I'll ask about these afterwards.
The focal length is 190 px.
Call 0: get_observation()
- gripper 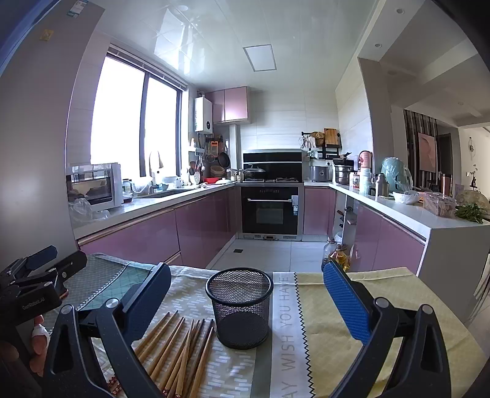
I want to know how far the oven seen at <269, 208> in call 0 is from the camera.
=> around 240 centimetres
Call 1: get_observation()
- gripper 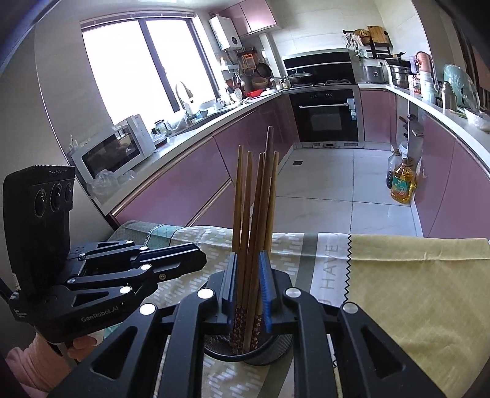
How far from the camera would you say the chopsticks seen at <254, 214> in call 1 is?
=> around 15 centimetres
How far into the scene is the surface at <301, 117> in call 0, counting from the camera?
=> around 253 centimetres
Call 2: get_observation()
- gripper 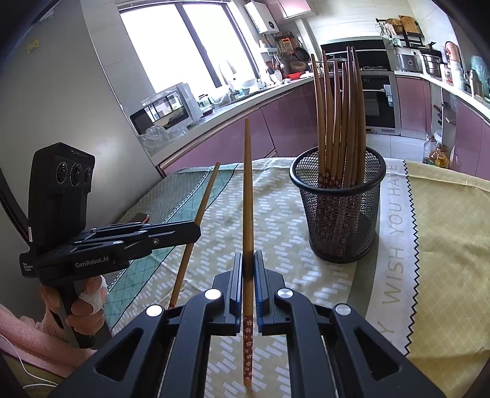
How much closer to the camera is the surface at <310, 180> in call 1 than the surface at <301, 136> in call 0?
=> 96 centimetres
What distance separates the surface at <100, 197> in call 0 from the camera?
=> around 73 centimetres
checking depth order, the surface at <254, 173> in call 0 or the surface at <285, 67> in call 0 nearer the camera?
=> the surface at <285, 67> in call 0
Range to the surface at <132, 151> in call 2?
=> around 49 centimetres
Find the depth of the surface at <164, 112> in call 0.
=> around 191 centimetres
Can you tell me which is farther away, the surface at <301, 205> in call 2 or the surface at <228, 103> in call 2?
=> the surface at <228, 103> in call 2
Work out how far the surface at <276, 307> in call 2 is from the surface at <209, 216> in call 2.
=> around 27 centimetres
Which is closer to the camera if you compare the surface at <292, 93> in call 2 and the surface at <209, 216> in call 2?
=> the surface at <209, 216> in call 2
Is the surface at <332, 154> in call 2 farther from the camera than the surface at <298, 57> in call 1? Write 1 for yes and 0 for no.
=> 0
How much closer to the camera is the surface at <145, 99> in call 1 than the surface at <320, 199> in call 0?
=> 101 centimetres
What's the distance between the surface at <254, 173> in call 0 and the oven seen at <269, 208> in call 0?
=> around 54 centimetres
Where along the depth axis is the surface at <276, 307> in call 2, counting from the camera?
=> around 7 centimetres
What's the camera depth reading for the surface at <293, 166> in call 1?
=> around 193 centimetres
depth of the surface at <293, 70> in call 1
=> around 185 centimetres
